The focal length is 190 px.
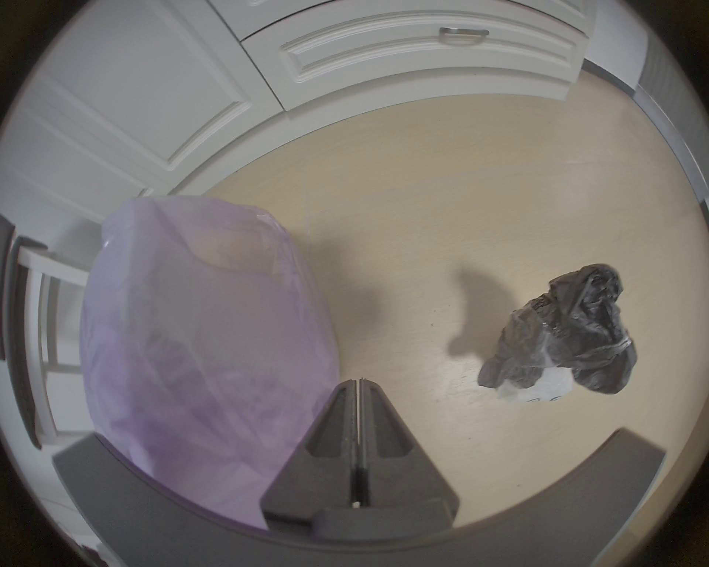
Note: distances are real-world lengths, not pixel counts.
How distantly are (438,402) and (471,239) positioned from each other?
0.222m

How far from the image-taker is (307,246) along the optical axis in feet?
1.021

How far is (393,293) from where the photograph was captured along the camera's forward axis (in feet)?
0.838

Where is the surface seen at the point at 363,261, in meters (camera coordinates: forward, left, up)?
(0.277, -0.014, 0.032)

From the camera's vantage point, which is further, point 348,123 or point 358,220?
point 348,123

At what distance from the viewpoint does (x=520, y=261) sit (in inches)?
8.42

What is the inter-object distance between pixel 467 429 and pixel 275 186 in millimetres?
542

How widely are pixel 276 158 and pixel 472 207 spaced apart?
0.446 meters

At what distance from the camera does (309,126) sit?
0.369m

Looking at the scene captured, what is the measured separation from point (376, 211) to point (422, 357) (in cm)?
22.2

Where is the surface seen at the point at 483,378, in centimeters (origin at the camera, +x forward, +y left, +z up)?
(14.7, -12.1, -8.8)

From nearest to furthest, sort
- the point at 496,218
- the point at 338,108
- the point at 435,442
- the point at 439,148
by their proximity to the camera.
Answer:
the point at 435,442 < the point at 496,218 < the point at 439,148 < the point at 338,108

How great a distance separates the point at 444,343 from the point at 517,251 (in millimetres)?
167

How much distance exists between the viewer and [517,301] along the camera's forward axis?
0.673 feet

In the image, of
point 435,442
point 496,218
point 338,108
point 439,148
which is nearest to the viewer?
point 435,442

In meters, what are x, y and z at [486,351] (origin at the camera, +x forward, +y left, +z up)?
(0.205, -0.167, -0.084)

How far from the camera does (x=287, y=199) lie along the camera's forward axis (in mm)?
350

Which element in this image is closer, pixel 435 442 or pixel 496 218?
pixel 435 442

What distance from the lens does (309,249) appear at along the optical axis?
0.308m

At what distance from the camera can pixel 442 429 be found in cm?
19.7

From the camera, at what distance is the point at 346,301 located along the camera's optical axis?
271 millimetres

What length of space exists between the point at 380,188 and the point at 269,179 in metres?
0.267
